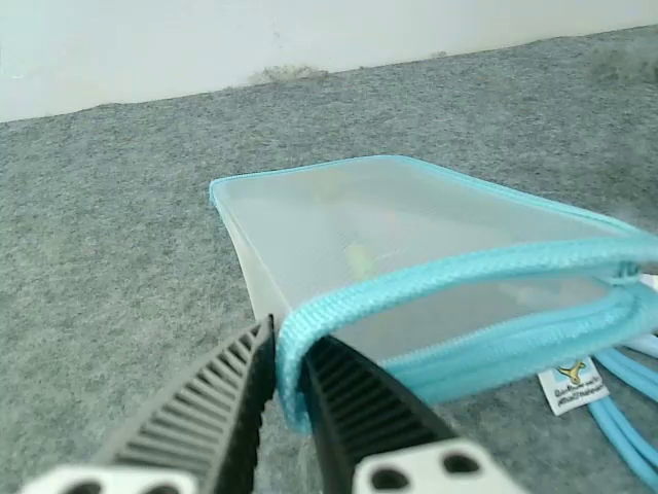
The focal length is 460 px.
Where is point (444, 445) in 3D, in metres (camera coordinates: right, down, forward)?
(0.020, 0.033, 0.078)

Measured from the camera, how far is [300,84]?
408 mm

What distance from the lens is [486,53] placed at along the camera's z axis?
43.5 centimetres

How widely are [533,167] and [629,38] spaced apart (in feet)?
0.802

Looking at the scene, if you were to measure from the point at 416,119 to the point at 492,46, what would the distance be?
0.149 meters

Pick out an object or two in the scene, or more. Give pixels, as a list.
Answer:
- pouch (412, 237)

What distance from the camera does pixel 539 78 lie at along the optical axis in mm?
398

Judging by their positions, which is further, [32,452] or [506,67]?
[506,67]

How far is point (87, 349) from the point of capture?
0.755ft

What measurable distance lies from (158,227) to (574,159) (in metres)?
0.281

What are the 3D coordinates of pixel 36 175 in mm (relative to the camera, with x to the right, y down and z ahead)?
(-210, -52, 336)

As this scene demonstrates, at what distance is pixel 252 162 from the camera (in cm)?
33.3

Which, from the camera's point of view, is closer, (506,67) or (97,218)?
(97,218)

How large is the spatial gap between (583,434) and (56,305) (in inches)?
10.31

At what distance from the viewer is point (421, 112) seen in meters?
0.369

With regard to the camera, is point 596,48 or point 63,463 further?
point 596,48

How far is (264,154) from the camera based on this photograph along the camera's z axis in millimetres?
338

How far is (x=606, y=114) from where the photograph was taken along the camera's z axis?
1.167 feet
